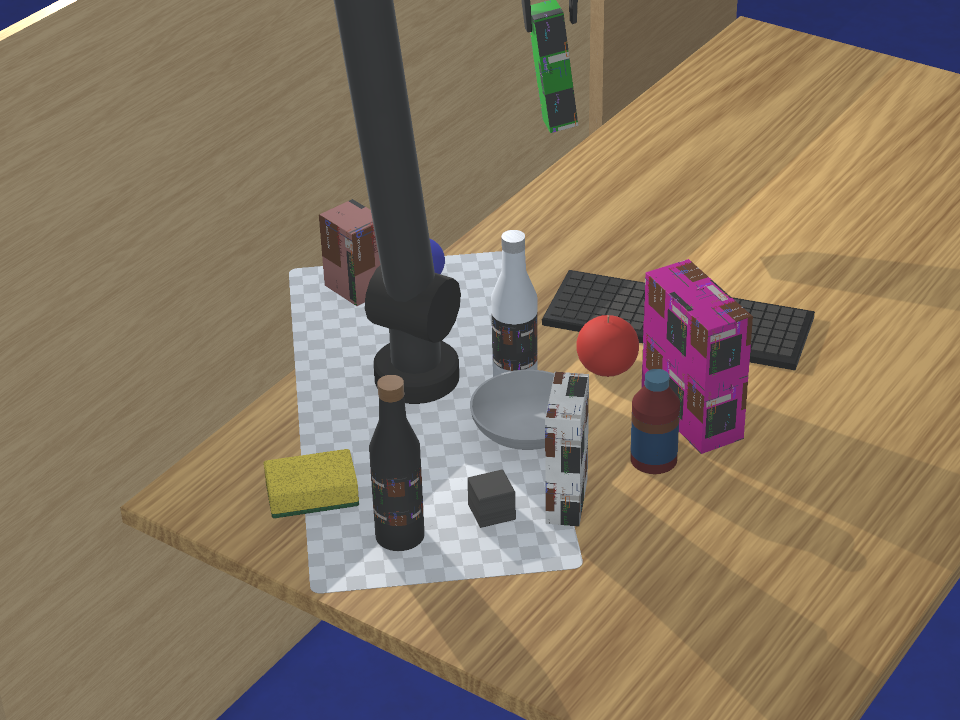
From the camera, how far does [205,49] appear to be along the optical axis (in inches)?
108.09

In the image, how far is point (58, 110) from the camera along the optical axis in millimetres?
2535

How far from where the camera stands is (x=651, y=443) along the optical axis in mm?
2386

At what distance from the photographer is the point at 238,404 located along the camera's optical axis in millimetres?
3102

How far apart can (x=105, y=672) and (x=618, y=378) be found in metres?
1.017

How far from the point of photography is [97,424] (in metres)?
2.816

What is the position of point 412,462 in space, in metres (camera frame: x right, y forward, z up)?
(-0.079, 2.237, -0.120)

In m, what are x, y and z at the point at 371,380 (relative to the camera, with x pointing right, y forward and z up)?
(-0.146, 2.586, -0.028)

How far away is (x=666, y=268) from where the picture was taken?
8.010 ft

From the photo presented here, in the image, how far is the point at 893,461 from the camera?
2.424m

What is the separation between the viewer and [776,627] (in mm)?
2189

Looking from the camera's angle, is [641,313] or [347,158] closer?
[641,313]

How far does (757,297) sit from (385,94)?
73.4cm

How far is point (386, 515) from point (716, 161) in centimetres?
102.9

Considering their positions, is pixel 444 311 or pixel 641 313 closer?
pixel 444 311

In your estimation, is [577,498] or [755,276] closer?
[577,498]

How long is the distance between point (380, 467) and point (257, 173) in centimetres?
84.9
